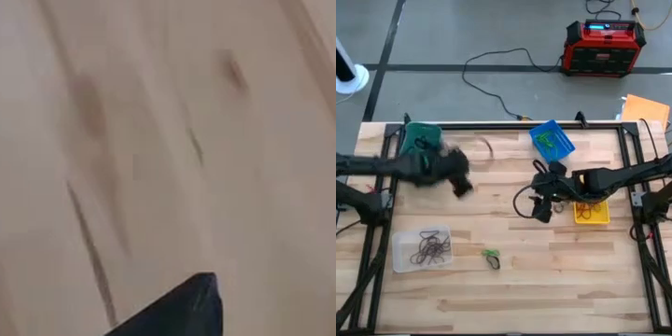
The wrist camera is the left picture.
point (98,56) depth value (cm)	26.0
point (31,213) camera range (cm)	23.2
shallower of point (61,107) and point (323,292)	point (323,292)
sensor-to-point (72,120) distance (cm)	24.8
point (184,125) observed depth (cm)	24.2
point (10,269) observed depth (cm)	22.3
